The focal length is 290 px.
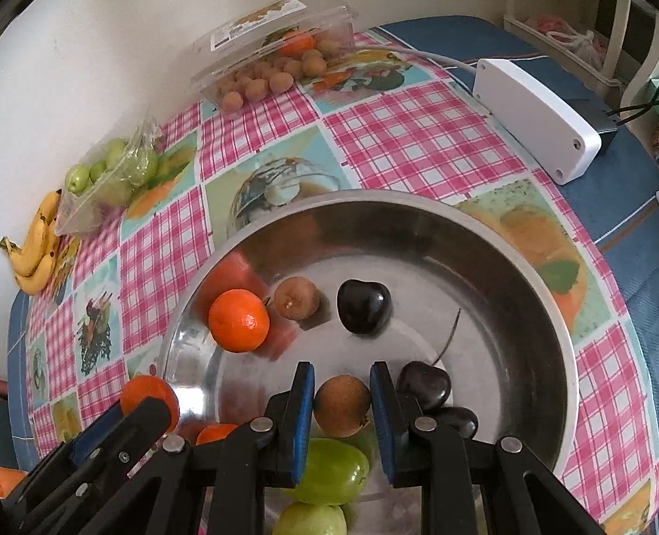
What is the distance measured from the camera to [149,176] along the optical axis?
273 millimetres

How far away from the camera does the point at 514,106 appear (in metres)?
0.162

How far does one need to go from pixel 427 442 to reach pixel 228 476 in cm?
5.5

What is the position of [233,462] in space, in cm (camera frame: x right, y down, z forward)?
(-2.5, 4.9, 5.8)

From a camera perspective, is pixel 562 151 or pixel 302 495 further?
pixel 562 151

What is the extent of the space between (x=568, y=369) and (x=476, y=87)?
0.229 meters

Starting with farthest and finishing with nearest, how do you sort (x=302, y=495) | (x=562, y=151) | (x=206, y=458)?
(x=562, y=151) → (x=302, y=495) → (x=206, y=458)

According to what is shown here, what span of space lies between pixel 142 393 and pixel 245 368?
0.070 meters

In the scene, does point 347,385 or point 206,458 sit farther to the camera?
point 347,385

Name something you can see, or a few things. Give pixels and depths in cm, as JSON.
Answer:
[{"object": "metal bowl", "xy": [518, 275], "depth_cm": 11.6}, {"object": "small brown fruit", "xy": [341, 406], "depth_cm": 10.6}, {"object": "green fruit", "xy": [333, 471], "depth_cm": 10.6}]

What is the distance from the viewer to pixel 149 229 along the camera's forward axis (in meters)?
0.247

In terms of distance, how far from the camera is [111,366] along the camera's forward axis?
205 mm

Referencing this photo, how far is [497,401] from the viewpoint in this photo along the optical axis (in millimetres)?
121

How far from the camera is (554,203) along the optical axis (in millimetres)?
153

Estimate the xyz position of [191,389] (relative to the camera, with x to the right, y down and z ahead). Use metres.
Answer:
(-0.091, 0.076, 0.158)

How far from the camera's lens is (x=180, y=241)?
0.227 meters

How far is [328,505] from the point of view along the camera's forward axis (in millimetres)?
105

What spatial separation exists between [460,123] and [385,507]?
27.5 centimetres
